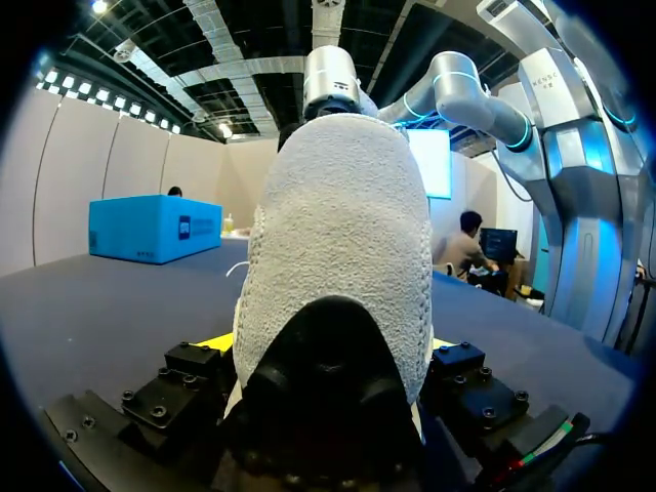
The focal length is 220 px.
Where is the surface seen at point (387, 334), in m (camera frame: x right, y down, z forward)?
(0.019, 0.025, 0.061)

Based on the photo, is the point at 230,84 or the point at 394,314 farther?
the point at 230,84

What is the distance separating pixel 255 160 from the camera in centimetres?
240.2

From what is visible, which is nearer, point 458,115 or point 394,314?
point 394,314

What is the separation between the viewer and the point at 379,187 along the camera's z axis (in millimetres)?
75

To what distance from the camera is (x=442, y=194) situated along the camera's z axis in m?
1.58

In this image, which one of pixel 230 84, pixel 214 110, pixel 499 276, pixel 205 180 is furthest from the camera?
pixel 214 110

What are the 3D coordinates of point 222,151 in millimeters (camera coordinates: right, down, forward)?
(-1391, -1347, 2460)

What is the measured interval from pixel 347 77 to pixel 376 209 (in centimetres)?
34.0

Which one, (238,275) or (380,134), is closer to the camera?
(380,134)

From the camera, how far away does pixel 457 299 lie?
28.8 cm

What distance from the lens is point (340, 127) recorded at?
3.13 inches

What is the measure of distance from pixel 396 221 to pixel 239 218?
2.71 metres

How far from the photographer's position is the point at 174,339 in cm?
12.9

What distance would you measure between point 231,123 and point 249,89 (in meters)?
1.56

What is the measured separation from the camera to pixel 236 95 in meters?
4.22

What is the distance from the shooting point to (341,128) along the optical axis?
0.08m

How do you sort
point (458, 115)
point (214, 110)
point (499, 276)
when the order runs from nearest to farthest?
1. point (458, 115)
2. point (499, 276)
3. point (214, 110)

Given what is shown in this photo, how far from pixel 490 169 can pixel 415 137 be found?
1.64 meters

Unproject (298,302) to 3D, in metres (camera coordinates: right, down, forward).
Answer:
(-0.008, 0.016, 0.065)

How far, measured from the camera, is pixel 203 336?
146 millimetres

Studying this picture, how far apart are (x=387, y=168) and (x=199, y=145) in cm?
292.0

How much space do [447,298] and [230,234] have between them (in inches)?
71.86
